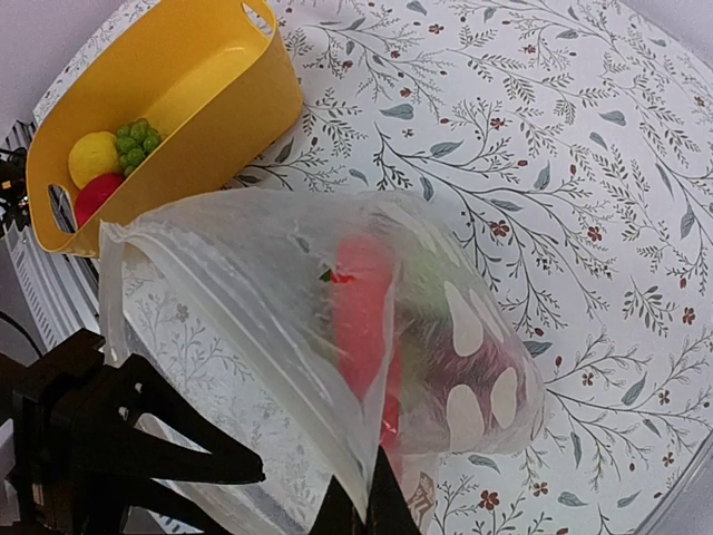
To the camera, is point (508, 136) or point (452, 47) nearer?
point (508, 136)

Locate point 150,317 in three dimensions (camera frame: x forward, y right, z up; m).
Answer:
(0.365, -0.223, -0.056)

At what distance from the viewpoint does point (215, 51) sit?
40.7 cm

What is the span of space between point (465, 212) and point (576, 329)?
14.1 cm

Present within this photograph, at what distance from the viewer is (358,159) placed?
35.0 centimetres

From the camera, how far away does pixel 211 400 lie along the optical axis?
333 millimetres

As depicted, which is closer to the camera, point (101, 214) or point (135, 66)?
point (101, 214)

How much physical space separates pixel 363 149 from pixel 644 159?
0.285m

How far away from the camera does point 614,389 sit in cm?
26.4

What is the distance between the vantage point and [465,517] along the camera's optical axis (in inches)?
10.56

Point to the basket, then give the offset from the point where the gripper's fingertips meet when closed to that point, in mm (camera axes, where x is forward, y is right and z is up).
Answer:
(201, 77), offset (317, -199, 288)

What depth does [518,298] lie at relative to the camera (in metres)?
0.297

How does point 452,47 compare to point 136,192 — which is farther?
point 452,47

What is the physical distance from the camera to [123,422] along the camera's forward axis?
116 millimetres

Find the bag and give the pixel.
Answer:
(335,301)

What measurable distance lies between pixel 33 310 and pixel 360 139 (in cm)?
51.4

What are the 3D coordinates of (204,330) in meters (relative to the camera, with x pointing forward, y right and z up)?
(0.348, -0.150, -0.064)

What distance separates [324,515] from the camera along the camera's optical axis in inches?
2.46

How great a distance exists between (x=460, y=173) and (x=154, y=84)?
385 mm
